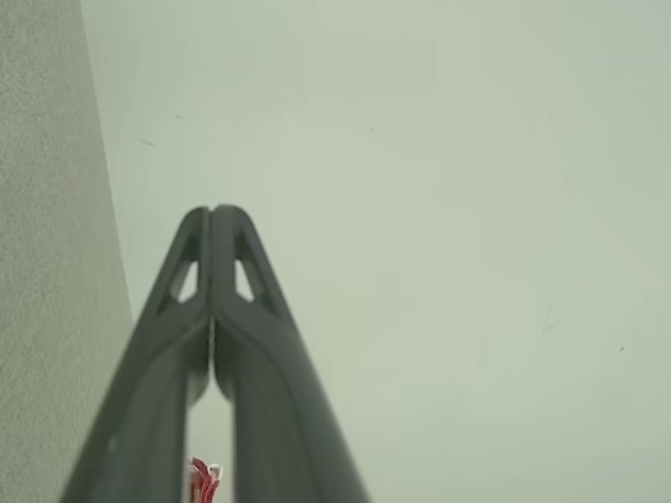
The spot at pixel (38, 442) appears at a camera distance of 32.5 centimeters.
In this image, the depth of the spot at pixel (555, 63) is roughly 50.6 centimeters.
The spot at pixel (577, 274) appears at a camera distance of 62.3 centimeters.
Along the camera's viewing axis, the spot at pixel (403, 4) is 47.0 centimeters out.
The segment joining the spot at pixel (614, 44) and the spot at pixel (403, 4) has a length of 17.1 centimeters.
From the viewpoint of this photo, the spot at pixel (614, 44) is 50.5 centimeters away.
